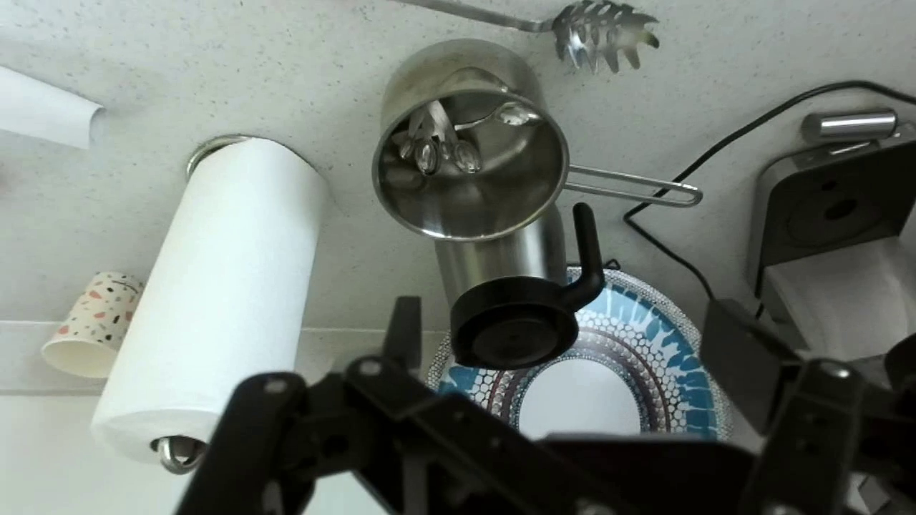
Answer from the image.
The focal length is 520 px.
Estimate the camera's range to the roll near (x=229, y=265).
It's about 17.2in away.
For a two-finger grasp, how wide is the roll near (x=229, y=265)?
Around 5.2in, I'd say.
